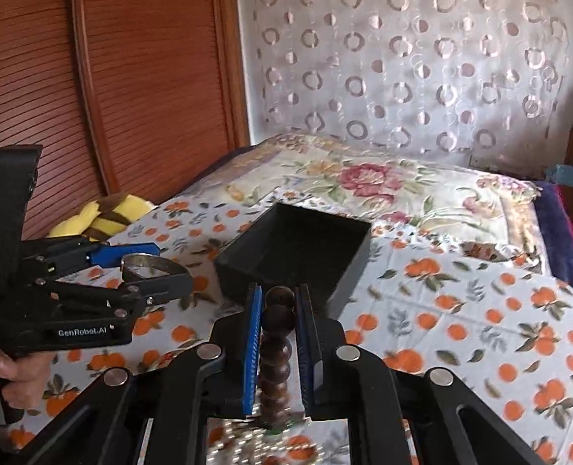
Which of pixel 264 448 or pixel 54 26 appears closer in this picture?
pixel 264 448

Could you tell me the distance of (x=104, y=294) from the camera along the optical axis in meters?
0.146

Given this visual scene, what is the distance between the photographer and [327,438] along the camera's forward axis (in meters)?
0.191

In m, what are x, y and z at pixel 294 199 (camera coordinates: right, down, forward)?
(0.029, -0.113, 1.051)

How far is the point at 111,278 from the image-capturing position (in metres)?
0.360

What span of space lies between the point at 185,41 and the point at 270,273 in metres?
1.108

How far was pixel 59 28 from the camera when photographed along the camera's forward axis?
21.69 inches

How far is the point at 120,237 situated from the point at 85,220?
0.220 metres

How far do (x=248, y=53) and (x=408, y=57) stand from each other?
4.004 ft

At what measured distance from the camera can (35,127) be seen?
603 millimetres

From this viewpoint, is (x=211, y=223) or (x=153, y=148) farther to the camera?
(x=153, y=148)

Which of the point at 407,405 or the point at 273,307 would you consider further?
the point at 273,307

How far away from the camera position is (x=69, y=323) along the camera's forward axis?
0.384ft

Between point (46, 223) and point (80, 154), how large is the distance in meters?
0.246

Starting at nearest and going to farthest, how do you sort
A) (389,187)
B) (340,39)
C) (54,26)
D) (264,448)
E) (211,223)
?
(264,448), (211,223), (54,26), (389,187), (340,39)

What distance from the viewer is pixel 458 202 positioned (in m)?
0.977

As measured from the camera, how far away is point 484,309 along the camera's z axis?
0.891ft

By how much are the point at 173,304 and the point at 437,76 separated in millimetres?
2018

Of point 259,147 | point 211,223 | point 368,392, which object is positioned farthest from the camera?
point 259,147

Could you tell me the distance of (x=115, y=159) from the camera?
875mm

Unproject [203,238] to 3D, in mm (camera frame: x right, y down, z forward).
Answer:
(-119, 9, 427)

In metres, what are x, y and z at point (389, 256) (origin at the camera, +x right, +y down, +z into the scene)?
(0.128, 0.030, 0.364)

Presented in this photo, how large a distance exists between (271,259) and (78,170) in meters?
0.796
